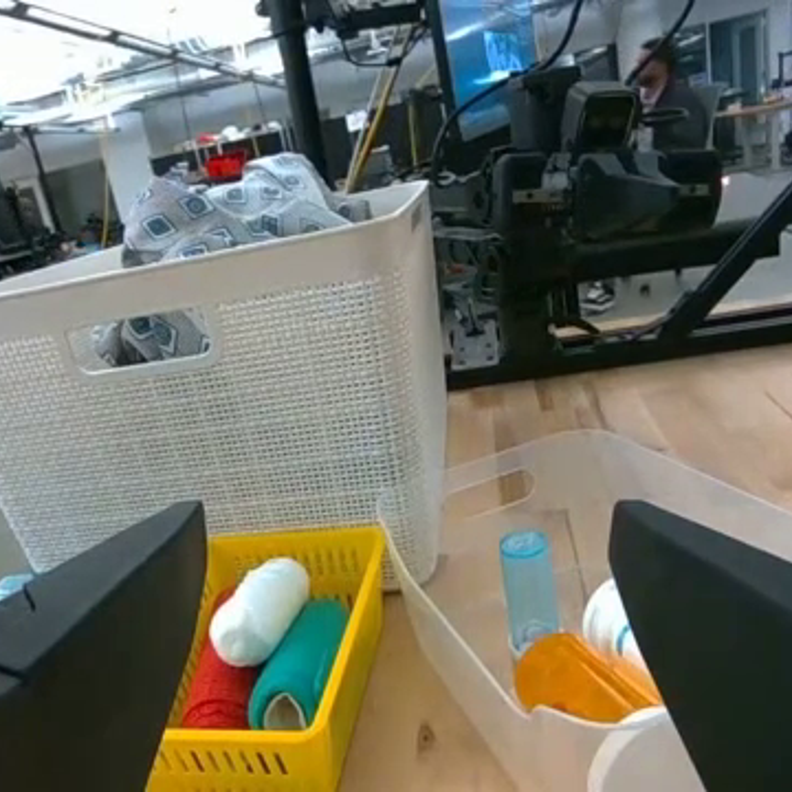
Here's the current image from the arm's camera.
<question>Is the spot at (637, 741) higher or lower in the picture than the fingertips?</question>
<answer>The spot at (637, 741) is lower in the picture.</answer>
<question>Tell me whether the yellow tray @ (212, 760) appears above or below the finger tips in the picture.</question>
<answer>The yellow tray @ (212, 760) appears below the finger tips in the picture.</answer>
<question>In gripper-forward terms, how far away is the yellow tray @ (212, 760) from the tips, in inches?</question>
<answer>4.6 in.</answer>
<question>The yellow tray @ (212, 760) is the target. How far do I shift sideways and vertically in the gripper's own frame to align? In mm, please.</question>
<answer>The alignment correction needed for the yellow tray @ (212, 760) in gripper coordinates is 64 mm to the left and 172 mm down.</answer>
